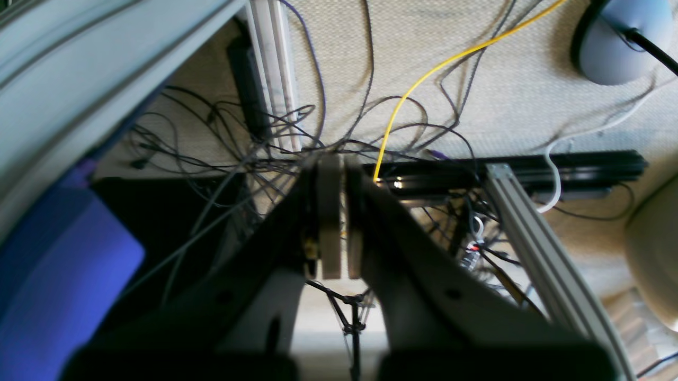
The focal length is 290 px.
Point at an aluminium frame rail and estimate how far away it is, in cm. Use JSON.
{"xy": [535, 248], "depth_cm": 59.9}
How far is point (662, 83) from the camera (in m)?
0.616
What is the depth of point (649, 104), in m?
0.654
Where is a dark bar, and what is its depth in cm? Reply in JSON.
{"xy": [529, 169], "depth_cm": 73.0}
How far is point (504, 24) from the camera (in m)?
0.528
